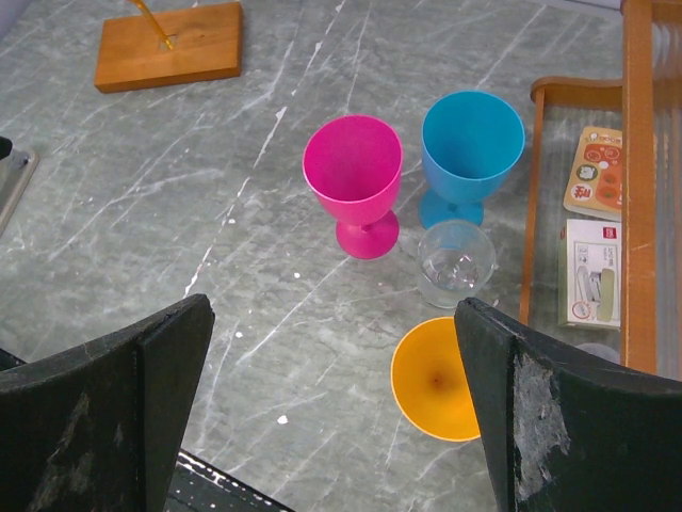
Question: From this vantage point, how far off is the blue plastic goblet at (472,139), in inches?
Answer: That's 16 inches.

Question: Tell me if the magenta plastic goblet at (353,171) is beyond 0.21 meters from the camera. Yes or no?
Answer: yes

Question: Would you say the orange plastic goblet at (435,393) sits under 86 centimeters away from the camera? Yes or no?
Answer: yes

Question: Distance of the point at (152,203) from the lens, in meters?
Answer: Roughly 0.54 meters from the viewpoint.

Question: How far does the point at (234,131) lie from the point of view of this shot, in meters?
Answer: Around 0.56 meters.

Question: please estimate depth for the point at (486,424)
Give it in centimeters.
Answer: About 12 centimeters.

